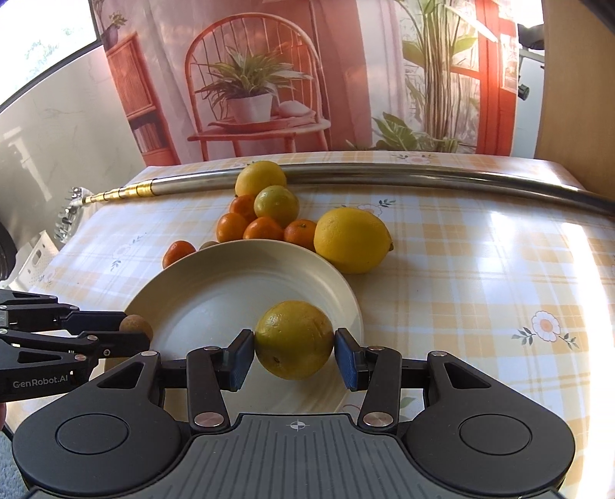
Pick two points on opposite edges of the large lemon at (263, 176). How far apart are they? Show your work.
Physical size ≈ 5.9 cm
Edge pixels: (235, 186), (282, 170)
Size in pixels = √((282 - 235)² + (186 - 170)²) = 50 px
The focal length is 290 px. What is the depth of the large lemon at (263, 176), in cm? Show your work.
Distance from the camera = focal length × physical size / size in pixels = 290 × 5.9 / 50 = 34.2 cm
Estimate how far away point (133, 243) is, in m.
0.35
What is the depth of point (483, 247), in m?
0.23
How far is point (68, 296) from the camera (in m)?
0.29
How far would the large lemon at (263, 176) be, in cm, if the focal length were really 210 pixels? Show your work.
Distance from the camera = focal length × physical size / size in pixels = 210 × 5.9 / 50 = 24.8 cm
